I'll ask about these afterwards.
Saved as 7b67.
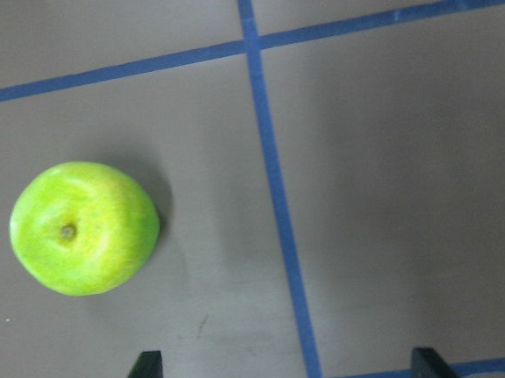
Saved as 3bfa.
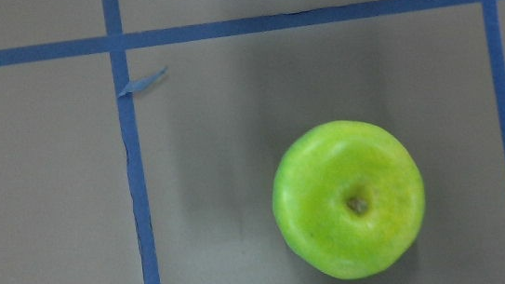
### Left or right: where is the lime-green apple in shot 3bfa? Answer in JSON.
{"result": "right"}

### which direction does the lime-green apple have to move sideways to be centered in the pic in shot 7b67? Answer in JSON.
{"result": "right"}

